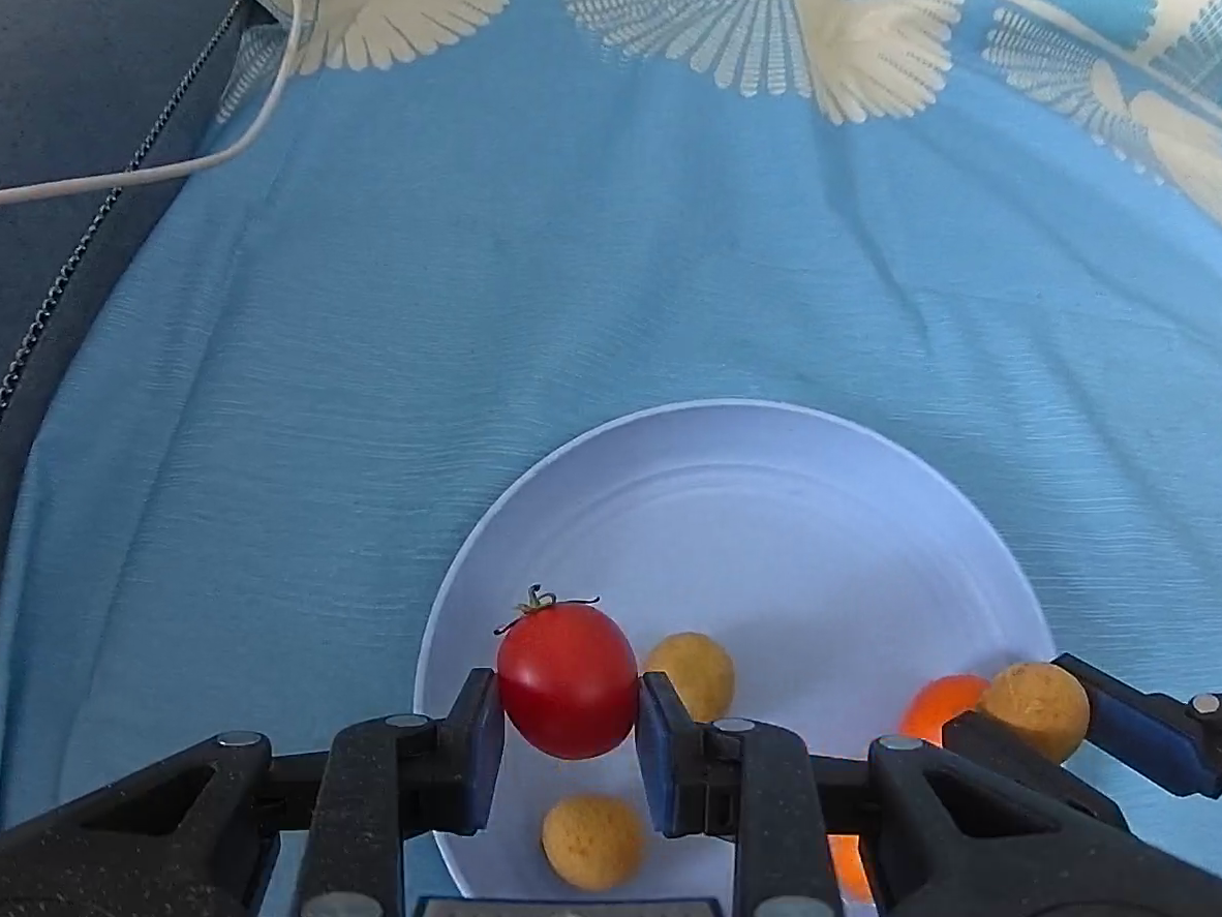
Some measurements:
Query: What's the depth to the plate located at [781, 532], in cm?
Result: About 23.9 cm.
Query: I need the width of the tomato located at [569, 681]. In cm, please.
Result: About 2.6 cm.
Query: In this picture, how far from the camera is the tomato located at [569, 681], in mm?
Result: About 134 mm.
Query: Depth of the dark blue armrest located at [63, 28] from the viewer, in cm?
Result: About 21.5 cm.
